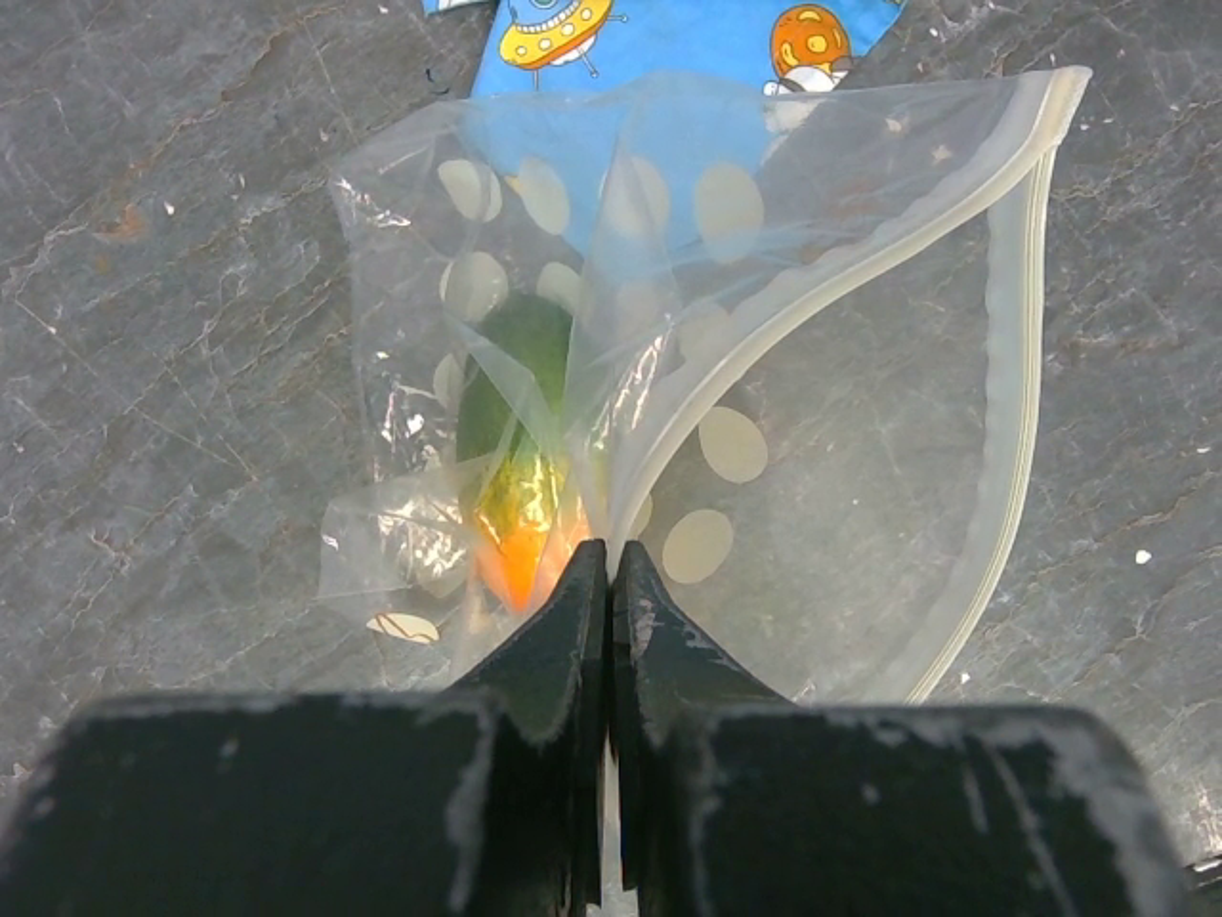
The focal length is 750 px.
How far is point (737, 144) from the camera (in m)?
0.313
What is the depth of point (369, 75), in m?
0.311
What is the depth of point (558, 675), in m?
0.083
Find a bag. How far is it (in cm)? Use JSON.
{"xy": [711, 239], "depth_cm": 30.8}
